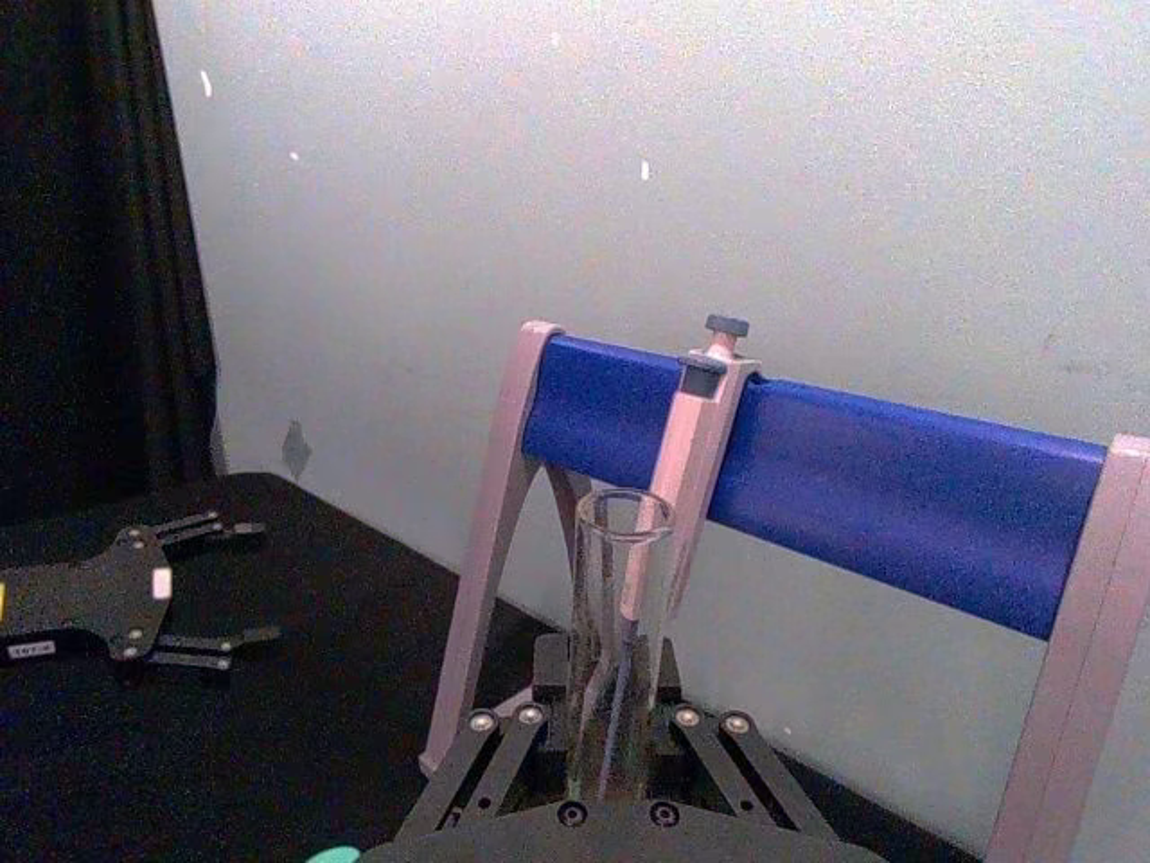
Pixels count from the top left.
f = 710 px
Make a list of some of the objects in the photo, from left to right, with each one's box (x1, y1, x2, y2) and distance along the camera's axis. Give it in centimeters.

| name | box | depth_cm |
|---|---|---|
| black curtain | [0, 0, 216, 523] | 90.7 |
| pink and blue rack | [420, 316, 1150, 863] | 24.0 |

